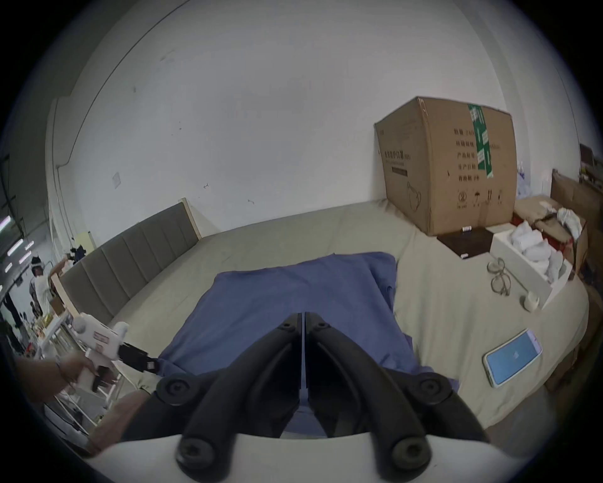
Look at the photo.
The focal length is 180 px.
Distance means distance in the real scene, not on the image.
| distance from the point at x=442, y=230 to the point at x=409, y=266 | 26 centimetres |
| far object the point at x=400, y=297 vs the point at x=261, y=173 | the point at x=261, y=173 |
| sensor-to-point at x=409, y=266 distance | 45 centimetres |
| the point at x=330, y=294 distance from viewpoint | 42 centimetres |
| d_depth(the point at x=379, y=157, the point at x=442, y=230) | 45 centimetres |
